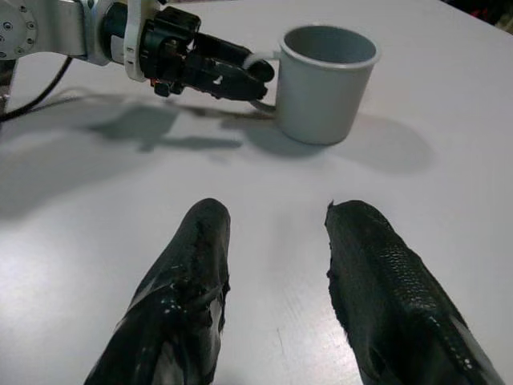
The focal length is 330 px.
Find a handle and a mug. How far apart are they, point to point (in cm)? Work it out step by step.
Handle: pixel (268, 108), depth ≈ 33.4 cm
Mug: pixel (310, 92), depth ≈ 26.5 cm
Offset in the image plane ≈ 3.3 cm
Depth offset = 33.4 − 26.5 = 6.9 cm
Distance = √(offset in the image plane² + depth offset²) = √(3.3² + 6.9²) = 7.6 cm
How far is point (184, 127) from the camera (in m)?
0.315
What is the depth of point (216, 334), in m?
0.072
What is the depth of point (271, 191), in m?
0.264
